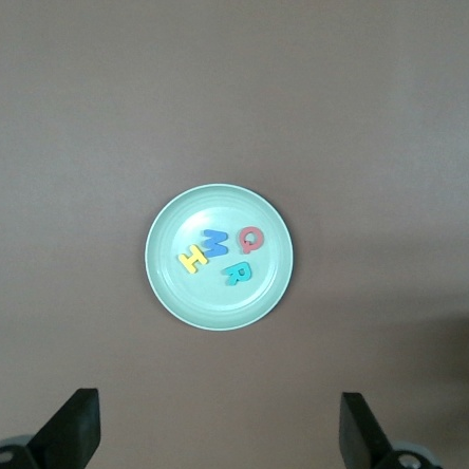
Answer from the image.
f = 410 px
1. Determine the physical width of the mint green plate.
Roughly 19.9 centimetres.
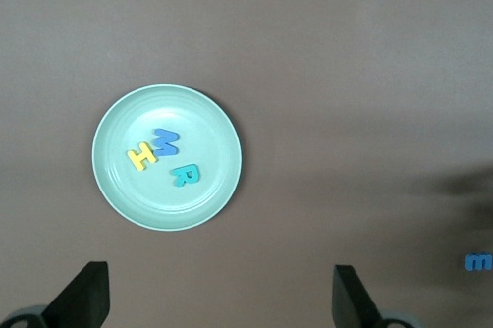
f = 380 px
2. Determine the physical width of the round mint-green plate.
Roughly 19.9 centimetres.
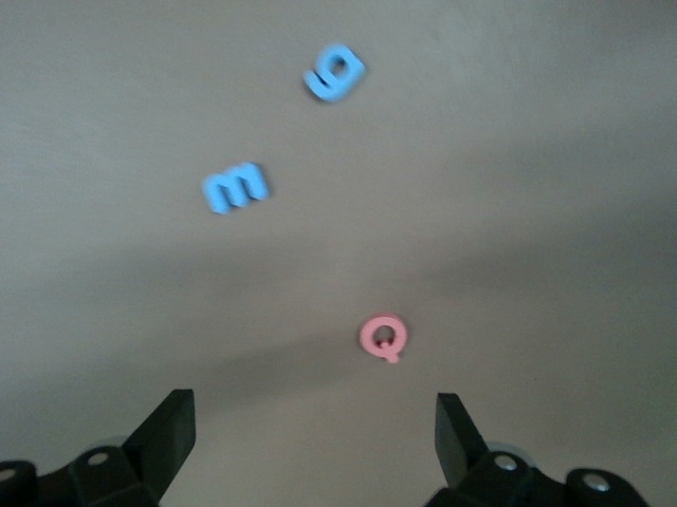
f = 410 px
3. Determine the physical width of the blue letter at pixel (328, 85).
Roughly 3.2 centimetres.
